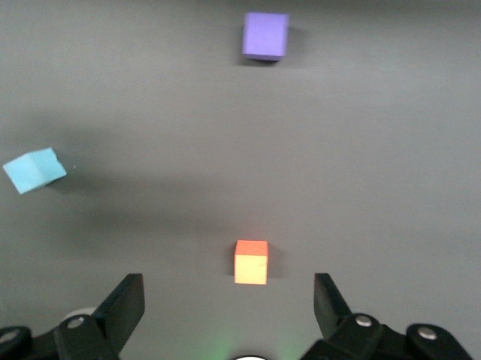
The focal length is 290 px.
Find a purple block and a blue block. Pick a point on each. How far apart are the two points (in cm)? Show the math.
Purple block: at (264, 35), depth ≈ 45.2 cm
Blue block: at (34, 170), depth ≈ 53.4 cm
Difference in the image plane ≈ 47.0 cm
Depth difference = 53.4 - 45.2 = 8.2 cm
Straight-line distance = √(difference in the image plane² + depth difference²) = √(47.0² + 8.2²) = 47.7 cm
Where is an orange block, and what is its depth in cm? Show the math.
Pixel: (251, 262)
Edges: (251, 240), (251, 284)
Apparent size = 284 - 240 = 44 px
Physical size ≈ 8.6 cm
Depth = focal length · physical size / apparent size = 290 · 8.6 / 44 = 56.7 cm
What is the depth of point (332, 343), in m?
0.089
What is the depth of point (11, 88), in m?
0.556
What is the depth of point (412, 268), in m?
0.603
